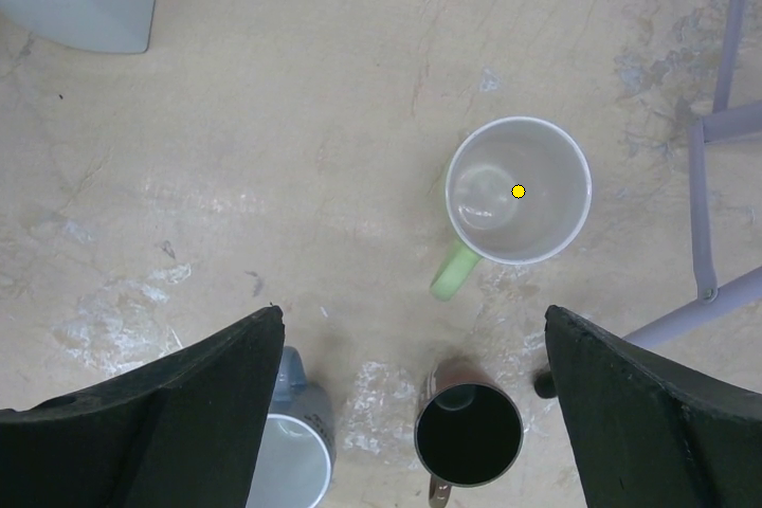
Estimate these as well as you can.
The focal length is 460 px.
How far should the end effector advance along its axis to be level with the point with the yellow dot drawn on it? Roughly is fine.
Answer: approximately 8 inches
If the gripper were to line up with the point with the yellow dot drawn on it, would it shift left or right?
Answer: right
